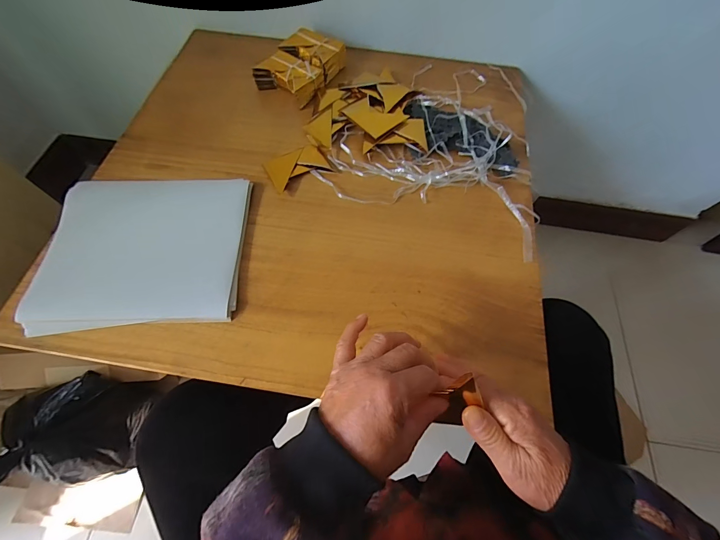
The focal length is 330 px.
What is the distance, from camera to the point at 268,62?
58.3cm

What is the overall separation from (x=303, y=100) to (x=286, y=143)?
0.089 m

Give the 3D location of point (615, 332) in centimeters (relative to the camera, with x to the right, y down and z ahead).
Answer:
(69.2, 16.9, 90.1)

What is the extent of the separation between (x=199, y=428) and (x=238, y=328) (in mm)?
194

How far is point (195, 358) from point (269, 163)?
30.5 cm

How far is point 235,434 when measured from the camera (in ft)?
1.677

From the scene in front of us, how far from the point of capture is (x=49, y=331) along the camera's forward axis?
0.402 m

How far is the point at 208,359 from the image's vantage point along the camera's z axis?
392mm

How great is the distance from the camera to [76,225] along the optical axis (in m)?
0.451

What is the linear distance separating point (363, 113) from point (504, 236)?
293mm

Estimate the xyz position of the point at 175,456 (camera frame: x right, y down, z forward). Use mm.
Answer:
(-248, 251, 447)

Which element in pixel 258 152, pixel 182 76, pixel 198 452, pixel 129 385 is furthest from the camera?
pixel 129 385

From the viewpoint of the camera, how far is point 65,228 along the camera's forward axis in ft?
1.470

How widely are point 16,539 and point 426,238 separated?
3.526ft

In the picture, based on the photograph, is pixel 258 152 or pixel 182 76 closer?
pixel 258 152

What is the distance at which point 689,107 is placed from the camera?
0.832 metres

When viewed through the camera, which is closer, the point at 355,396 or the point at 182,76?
the point at 355,396

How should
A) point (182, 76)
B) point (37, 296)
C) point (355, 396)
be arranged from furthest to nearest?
point (182, 76) → point (37, 296) → point (355, 396)

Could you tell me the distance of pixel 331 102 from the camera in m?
0.583

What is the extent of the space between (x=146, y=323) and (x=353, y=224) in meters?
0.290

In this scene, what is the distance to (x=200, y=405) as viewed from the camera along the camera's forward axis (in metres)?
0.494

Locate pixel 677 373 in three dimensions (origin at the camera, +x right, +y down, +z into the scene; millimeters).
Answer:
(1542, 501, 1618)

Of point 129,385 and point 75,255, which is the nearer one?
point 75,255
